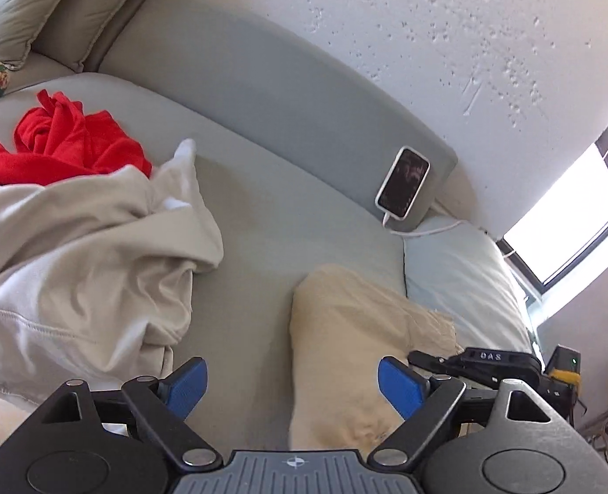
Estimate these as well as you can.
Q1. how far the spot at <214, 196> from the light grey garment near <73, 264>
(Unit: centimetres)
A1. ~30.0 cm

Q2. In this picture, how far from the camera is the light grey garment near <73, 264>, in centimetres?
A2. ~14.9 cm

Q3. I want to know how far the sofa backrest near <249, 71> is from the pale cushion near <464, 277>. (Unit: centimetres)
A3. ~62.8 cm

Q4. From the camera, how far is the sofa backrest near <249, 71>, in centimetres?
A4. ~63.9 cm

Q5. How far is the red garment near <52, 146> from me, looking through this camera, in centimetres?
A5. ~24.5 cm

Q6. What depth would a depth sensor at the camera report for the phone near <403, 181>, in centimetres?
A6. ~71.4 cm

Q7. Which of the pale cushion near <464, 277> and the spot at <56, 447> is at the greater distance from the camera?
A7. The pale cushion near <464, 277>

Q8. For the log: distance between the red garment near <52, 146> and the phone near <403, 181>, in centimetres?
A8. ~67.1 cm

